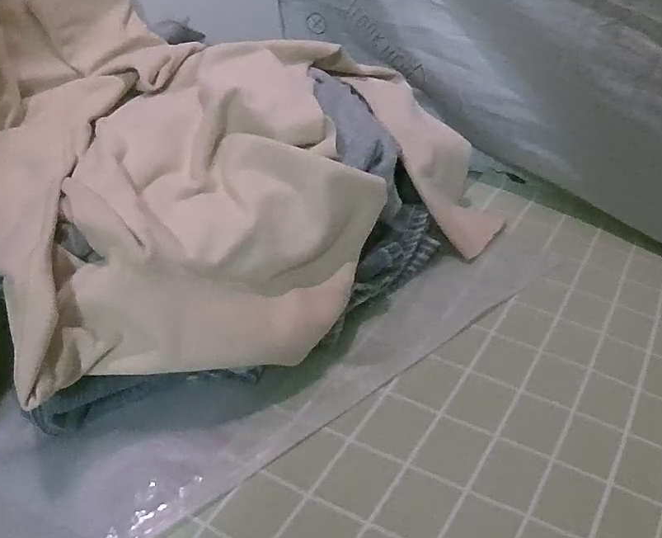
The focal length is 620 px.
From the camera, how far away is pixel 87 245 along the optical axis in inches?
13.93

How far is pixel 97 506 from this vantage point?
1.025ft

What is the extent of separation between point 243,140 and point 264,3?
368mm

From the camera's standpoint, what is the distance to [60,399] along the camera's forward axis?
1.128ft

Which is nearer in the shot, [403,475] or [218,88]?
[403,475]

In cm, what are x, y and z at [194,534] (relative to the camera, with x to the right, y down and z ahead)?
(-7.4, 13.6, 29.7)

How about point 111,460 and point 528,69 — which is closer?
point 111,460

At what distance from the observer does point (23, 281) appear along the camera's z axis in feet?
1.05

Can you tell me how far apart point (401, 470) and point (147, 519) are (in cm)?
14.4

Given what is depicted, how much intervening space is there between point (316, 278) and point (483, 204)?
0.26m

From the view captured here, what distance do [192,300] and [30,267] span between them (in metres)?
0.10

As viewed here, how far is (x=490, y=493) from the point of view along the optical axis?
1.022 feet

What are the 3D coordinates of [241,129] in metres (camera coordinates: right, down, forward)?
(-0.060, -0.095, 0.404)

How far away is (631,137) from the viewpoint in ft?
1.63

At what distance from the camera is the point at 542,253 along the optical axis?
0.52m

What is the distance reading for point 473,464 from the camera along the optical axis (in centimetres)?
33.0

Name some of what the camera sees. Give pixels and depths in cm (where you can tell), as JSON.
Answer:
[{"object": "green grid mat", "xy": [536, 439], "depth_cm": 34.3}, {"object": "beige garment", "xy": [190, 200], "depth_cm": 38.5}, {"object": "clear plastic sheet", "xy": [223, 473]}]

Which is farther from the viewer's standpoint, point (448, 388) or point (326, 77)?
point (326, 77)
